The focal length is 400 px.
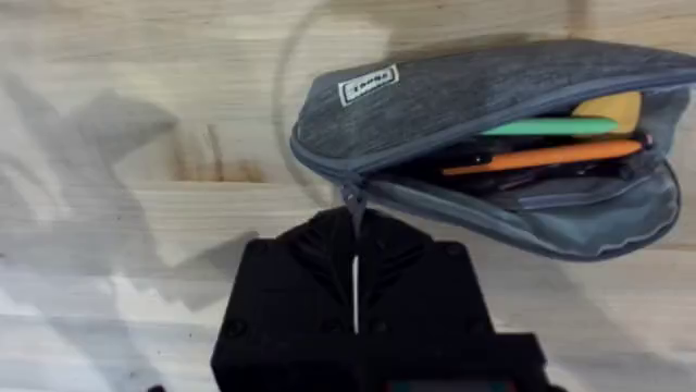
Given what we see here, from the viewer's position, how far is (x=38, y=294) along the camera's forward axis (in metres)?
0.365

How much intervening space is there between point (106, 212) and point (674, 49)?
43.6cm

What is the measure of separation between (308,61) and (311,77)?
0.037 ft

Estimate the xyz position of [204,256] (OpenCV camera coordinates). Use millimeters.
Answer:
(-125, 56, 336)

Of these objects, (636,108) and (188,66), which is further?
(188,66)

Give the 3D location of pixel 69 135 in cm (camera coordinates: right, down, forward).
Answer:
(-22.5, -4.3, 31.5)

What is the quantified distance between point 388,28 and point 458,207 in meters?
0.132

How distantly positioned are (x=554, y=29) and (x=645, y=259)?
18.7cm

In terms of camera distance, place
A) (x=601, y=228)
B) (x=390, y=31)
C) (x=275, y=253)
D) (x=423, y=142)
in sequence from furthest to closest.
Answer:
(x=390, y=31), (x=601, y=228), (x=423, y=142), (x=275, y=253)

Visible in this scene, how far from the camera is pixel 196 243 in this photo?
1.094 feet

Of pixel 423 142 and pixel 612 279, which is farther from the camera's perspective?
pixel 612 279

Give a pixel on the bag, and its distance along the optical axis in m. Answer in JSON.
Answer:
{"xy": [477, 120], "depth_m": 0.194}

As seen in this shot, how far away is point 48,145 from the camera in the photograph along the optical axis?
0.319 m

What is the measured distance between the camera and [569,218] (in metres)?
0.236

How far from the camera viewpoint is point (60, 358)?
1.270 feet

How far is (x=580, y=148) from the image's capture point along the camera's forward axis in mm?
235

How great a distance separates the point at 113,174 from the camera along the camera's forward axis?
1.053 feet

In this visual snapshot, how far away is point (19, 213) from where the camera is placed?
0.341 meters
